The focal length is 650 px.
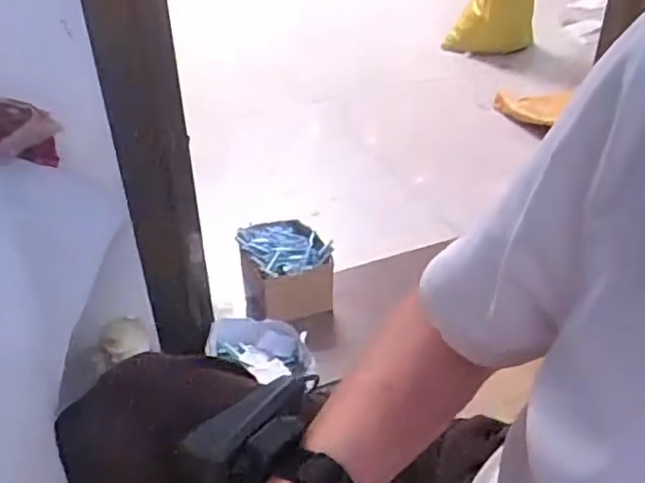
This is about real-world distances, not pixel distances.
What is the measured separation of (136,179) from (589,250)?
82.4cm

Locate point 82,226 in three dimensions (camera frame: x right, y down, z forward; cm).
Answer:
(-28.4, -1.7, 77.9)

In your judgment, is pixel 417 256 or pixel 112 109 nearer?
pixel 112 109

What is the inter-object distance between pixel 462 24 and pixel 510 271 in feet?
7.038

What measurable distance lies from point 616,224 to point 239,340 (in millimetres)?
904

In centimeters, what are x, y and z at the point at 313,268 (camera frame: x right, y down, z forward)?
(-1.7, 4.9, 118.9)

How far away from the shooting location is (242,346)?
1103mm

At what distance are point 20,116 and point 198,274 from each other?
450 millimetres

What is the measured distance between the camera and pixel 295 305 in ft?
3.994

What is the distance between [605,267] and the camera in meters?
0.256

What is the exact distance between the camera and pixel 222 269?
2437 mm

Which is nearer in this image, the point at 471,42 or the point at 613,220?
the point at 613,220

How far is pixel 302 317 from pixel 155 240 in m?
0.348

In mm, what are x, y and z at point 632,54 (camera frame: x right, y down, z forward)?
(122, -74, 251)

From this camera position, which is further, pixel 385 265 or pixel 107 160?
pixel 385 265

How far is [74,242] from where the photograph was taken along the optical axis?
2.453 feet

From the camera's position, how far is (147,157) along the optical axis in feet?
3.268

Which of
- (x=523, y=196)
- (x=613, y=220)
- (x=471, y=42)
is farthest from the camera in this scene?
(x=471, y=42)

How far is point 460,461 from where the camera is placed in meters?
0.507

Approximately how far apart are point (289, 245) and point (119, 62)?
46.2 centimetres

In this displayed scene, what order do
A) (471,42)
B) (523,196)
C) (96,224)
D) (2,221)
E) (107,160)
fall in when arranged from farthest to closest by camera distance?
(471,42), (107,160), (96,224), (2,221), (523,196)

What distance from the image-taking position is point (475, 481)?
487 millimetres

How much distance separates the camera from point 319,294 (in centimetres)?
122.0
